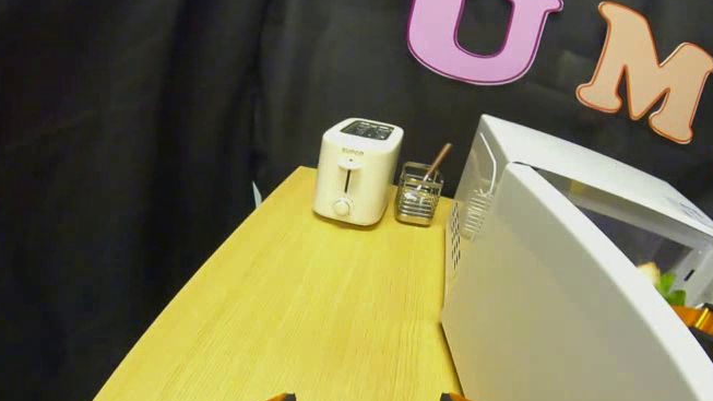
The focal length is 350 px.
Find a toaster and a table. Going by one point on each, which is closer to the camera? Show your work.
Toaster: at (356, 170), depth ≈ 54.7 cm
Table: at (285, 318), depth ≈ 40.0 cm
Comparison: 40.0 < 54.7
Answer: table
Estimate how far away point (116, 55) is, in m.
0.316
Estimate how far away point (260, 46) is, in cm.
64.4
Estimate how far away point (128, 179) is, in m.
0.449
